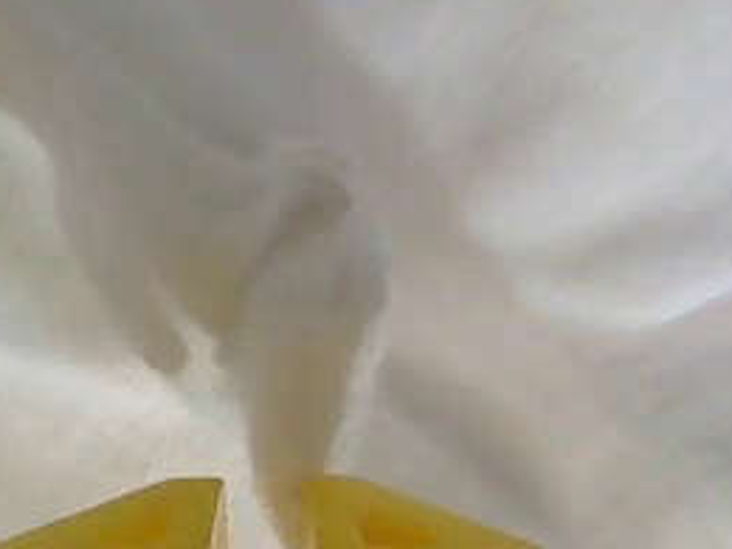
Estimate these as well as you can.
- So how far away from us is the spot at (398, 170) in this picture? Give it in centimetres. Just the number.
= 11.5
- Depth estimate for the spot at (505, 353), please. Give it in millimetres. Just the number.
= 131
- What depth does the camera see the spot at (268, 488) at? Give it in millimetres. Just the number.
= 126
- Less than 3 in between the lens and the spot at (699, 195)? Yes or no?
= no
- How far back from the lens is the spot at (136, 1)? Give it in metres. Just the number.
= 0.098
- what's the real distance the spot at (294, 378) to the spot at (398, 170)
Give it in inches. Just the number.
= 1.0
